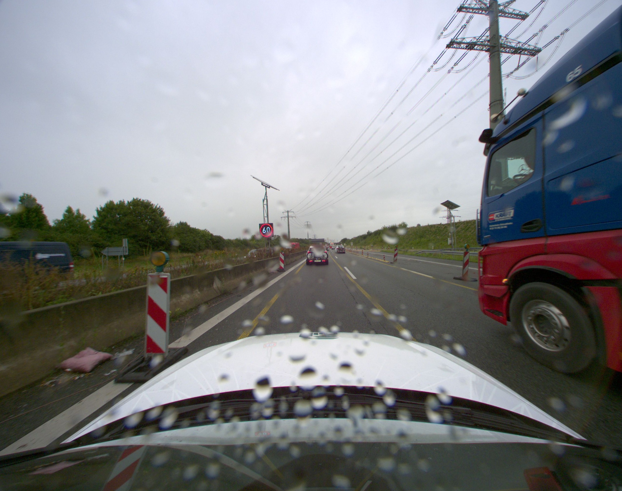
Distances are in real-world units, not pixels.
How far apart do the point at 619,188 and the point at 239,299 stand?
718 centimetres

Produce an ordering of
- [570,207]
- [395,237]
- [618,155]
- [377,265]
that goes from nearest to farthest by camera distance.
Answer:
[618,155], [570,207], [377,265], [395,237]

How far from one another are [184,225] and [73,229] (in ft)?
68.5

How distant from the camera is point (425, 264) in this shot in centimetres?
1692

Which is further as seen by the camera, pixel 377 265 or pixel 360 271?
pixel 377 265

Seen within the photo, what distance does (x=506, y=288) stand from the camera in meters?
3.47

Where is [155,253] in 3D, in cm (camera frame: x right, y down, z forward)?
(-3218, 183, 4698)

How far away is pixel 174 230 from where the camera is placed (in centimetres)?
5419

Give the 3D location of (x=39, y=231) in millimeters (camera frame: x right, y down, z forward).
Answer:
(-40823, -1842, 34494)

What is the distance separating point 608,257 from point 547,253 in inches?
22.9

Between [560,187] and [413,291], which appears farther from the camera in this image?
[413,291]

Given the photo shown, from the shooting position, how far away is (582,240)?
2.43 m

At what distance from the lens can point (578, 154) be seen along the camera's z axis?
2.46 meters

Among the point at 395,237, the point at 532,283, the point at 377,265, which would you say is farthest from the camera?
the point at 395,237

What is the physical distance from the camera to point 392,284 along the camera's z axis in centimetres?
888

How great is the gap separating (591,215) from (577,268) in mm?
558

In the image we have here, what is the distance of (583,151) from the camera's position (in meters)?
2.42

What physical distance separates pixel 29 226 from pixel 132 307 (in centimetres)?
5037

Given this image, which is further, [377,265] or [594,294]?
[377,265]

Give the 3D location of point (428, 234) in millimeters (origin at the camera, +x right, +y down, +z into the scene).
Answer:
(28673, -2455, 58842)

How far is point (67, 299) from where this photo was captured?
3664 millimetres

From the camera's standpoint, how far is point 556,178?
268cm

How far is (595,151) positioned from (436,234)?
60.4m
